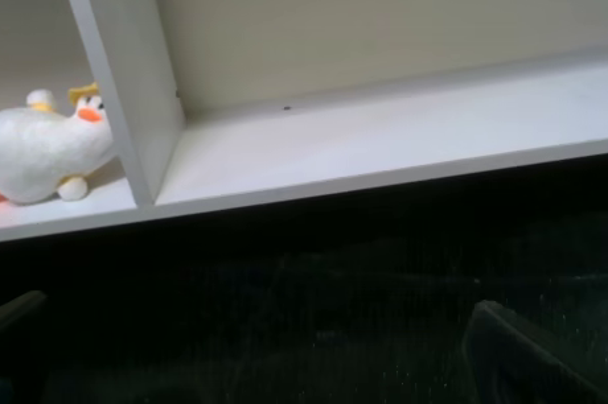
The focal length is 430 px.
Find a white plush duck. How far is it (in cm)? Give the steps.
Position in the image: (44, 148)
Opposite edges: (10, 109), (24, 203)
Size in the image = sqrt((24 - 10)**2 + (203 - 109)**2) = 95 px
Real size ~ 7.4 cm
Distance from the camera = focal length * real size / size in the image = 430 * 7.4 / 95 = 33.5 cm
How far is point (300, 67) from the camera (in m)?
0.464
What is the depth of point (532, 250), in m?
0.334
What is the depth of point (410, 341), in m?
0.284
